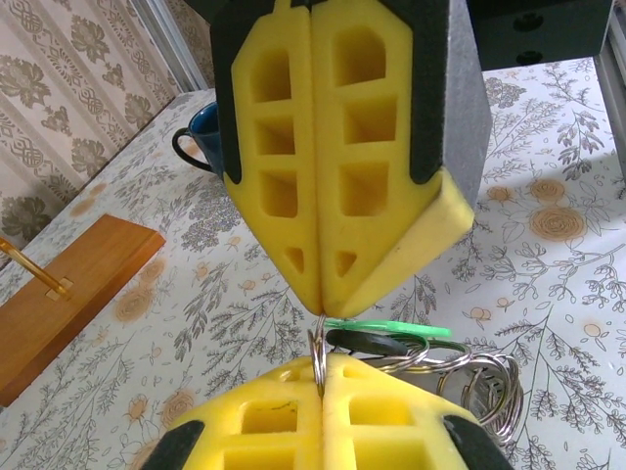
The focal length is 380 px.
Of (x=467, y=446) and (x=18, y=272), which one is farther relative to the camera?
(x=18, y=272)

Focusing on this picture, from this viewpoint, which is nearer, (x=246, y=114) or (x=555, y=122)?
(x=246, y=114)

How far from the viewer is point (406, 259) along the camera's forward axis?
0.078m

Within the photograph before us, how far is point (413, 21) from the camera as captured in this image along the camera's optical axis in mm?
63

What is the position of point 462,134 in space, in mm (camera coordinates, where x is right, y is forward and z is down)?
(27, 72, -19)

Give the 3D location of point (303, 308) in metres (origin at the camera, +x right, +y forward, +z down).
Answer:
(-0.011, 0.324, 0.062)

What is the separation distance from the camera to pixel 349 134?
74 mm

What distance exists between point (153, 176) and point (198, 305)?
0.953ft

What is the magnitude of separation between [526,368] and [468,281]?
7.5 centimetres

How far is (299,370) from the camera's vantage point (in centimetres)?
8.3

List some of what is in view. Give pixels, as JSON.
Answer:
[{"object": "green key", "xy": [386, 328]}]

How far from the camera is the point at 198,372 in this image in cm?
31.1

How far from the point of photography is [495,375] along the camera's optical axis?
0.237 metres

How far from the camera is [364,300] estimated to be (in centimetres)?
8.3

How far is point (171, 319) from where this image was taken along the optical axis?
360 mm

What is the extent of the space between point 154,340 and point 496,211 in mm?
329

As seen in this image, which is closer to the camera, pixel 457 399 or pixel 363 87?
pixel 363 87
